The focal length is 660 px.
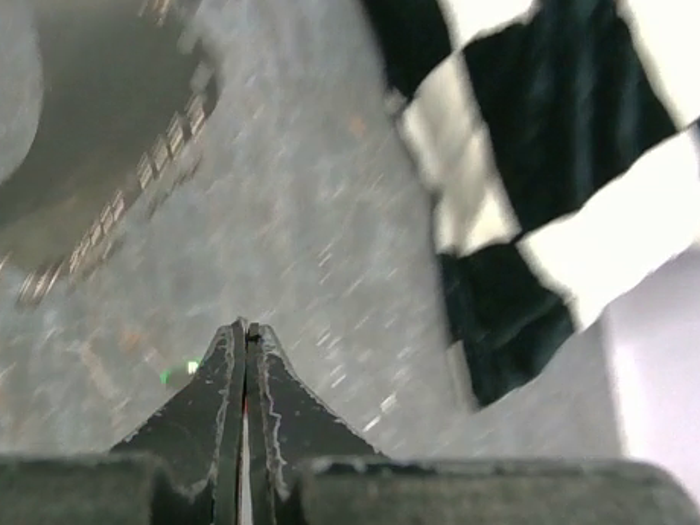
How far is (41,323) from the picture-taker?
33.5cm

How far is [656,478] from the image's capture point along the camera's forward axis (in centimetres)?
3.7

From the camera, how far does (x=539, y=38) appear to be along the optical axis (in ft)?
1.674

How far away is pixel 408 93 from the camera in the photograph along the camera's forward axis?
0.582 meters

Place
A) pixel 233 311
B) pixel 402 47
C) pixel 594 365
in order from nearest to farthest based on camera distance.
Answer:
pixel 233 311 → pixel 402 47 → pixel 594 365

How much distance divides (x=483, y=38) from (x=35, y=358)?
15.71 inches

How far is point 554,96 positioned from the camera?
0.510 meters

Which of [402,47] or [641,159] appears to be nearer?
[641,159]

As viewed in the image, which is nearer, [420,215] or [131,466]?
[131,466]

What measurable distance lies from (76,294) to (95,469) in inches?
13.78

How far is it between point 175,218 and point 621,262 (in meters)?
0.365

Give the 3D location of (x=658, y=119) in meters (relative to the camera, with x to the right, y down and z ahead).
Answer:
(0.222, -0.105, 0.517)

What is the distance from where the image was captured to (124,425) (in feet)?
1.163

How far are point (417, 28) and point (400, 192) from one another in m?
0.136

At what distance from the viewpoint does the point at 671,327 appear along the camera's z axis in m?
0.757

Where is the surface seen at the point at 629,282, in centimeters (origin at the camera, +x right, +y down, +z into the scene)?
(23.4, 1.7, 59.7)

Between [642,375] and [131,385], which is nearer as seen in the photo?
[131,385]

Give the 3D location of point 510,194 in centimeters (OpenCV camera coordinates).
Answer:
(12.0, -5.3, 52.7)

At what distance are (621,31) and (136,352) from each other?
414 mm

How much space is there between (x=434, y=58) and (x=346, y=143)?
0.099 metres

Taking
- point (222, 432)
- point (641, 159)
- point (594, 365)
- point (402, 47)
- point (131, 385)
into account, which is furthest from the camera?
point (594, 365)

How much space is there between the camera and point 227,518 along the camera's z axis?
0.179 feet

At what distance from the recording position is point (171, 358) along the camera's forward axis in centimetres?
38.6
